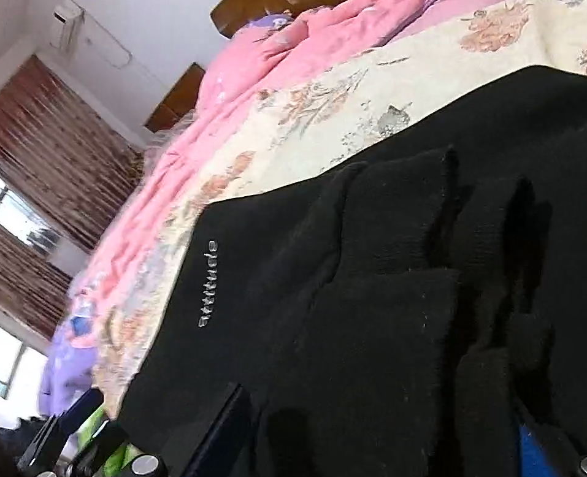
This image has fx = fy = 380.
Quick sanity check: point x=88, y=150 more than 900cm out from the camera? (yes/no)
no
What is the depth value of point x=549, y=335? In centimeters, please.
roughly 9.9cm
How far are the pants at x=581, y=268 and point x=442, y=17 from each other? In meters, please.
roughly 0.921m
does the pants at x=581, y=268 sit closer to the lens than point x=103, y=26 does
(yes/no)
yes
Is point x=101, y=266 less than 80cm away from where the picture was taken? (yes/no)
no
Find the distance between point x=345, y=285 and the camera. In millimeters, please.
roughly 129mm
